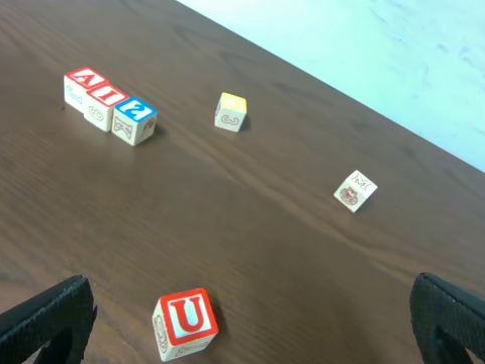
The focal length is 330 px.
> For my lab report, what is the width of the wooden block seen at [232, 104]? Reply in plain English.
For the wooden block seen at [232, 104], the width is 0.031 metres.
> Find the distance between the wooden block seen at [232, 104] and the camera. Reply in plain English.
The distance from the camera to the wooden block seen at [232, 104] is 0.377 metres.
